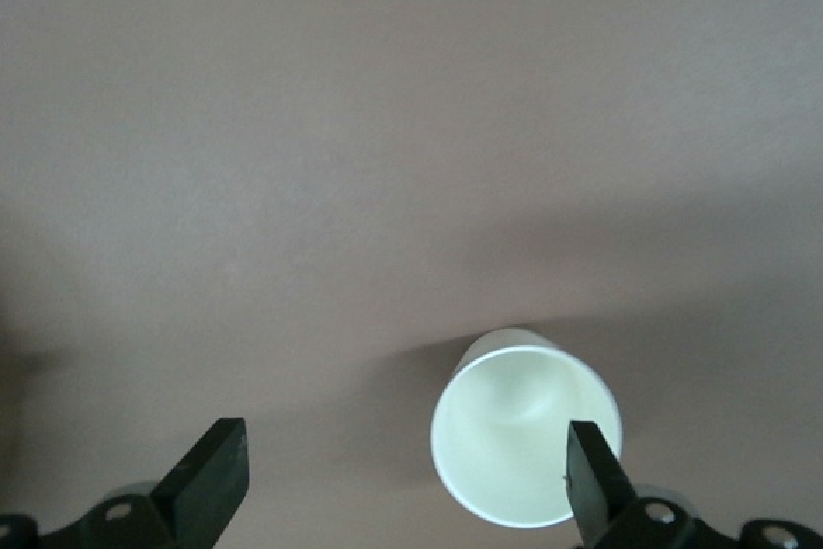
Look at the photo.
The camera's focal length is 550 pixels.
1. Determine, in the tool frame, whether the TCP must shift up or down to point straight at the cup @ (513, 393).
Down.
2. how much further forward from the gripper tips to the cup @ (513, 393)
13.8 cm.
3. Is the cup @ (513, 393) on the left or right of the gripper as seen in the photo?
Right.
